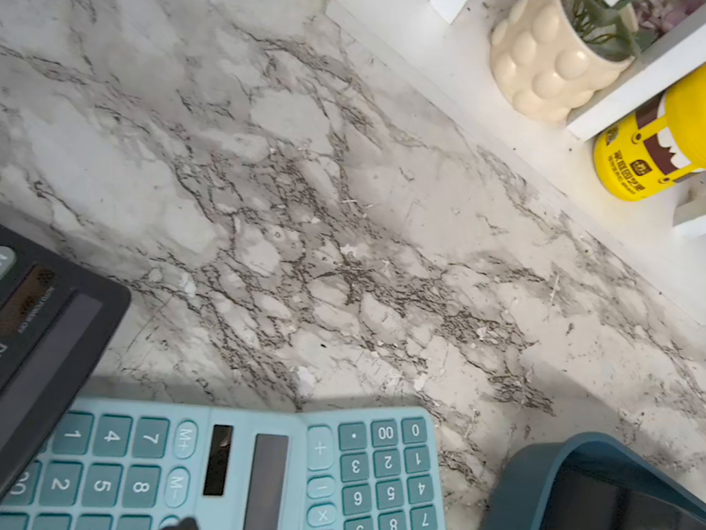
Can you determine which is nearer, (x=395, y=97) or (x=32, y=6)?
(x=32, y=6)

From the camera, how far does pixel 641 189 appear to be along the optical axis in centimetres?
38.6

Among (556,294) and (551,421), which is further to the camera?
(556,294)

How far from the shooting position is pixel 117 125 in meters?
0.298

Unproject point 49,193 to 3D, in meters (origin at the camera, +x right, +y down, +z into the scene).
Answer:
(-0.163, -0.036, 0.278)

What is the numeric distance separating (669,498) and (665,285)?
20.3 centimetres

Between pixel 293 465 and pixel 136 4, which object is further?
pixel 136 4

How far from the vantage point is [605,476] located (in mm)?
314

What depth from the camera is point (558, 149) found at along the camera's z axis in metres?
0.404

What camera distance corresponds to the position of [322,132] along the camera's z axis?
0.343m

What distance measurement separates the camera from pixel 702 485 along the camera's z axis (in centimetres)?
39.1

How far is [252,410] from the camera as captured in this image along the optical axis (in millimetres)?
285

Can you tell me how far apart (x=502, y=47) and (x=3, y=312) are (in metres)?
0.371

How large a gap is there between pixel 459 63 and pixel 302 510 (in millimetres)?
333

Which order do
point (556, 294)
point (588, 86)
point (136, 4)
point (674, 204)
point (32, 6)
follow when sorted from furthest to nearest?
point (674, 204) → point (556, 294) → point (588, 86) → point (136, 4) → point (32, 6)

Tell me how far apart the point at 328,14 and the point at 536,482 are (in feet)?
1.138

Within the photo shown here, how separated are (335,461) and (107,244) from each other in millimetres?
175

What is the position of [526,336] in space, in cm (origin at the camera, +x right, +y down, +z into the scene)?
(14.4, 5.5, 36.3)

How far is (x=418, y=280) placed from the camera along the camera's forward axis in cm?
34.1

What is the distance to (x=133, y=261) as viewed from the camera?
28.3 cm

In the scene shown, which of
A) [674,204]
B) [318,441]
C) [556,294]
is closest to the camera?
[318,441]

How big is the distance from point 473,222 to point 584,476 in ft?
0.635

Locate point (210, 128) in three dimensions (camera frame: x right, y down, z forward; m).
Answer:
(-0.089, -0.082, 0.316)
